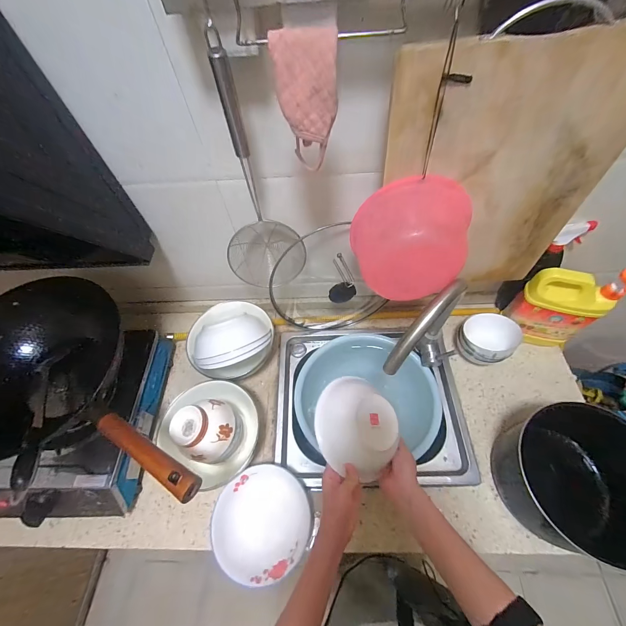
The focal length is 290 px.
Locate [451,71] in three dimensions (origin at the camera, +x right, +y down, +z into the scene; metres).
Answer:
(0.152, -0.265, 0.323)

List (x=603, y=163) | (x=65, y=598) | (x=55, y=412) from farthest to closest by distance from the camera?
(x=65, y=598), (x=55, y=412), (x=603, y=163)

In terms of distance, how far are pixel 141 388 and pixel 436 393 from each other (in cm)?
66.6

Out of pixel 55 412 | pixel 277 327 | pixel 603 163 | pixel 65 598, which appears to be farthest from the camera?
pixel 65 598

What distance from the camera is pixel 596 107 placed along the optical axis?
1.134ft

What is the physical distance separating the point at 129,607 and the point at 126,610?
0.01 metres

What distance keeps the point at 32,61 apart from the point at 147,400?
0.58 m

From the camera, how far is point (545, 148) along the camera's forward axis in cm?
38.7

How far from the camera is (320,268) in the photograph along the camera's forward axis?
73.6 cm

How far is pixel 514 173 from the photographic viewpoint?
41.6 cm

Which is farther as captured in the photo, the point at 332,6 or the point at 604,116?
the point at 604,116

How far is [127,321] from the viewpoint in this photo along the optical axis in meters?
0.79

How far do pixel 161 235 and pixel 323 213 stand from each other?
0.35 metres

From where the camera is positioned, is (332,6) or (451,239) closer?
(332,6)

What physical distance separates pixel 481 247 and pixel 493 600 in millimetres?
485

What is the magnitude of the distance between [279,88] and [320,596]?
0.60 metres

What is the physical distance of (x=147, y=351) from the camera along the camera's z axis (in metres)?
0.67

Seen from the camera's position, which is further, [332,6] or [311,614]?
[311,614]

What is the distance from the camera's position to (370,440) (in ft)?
1.57

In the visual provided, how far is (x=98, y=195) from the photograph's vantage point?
498mm

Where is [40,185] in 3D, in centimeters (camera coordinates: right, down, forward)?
(-38.6, -18.1, 41.8)

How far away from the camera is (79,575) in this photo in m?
1.06

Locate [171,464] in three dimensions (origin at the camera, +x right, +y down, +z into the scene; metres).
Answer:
(-0.196, 0.209, 0.407)
